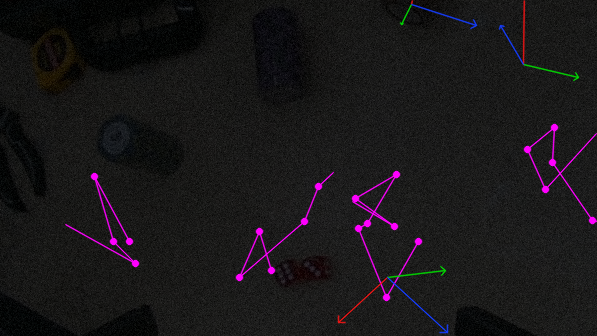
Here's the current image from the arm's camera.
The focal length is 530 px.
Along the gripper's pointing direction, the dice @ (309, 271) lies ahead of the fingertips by 7 inches.
